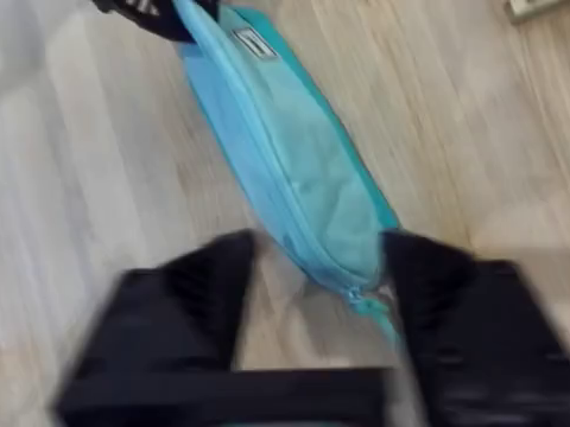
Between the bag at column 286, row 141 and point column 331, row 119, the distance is 7 cm.
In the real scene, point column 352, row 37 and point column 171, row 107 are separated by 16 cm, point to point.
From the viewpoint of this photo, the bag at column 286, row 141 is 25 cm away.
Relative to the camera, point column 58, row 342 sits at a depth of 40 cm.
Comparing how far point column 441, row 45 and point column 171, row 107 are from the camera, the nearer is point column 441, row 45.
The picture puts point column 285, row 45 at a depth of 33 cm.
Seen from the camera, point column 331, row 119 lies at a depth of 30 cm.
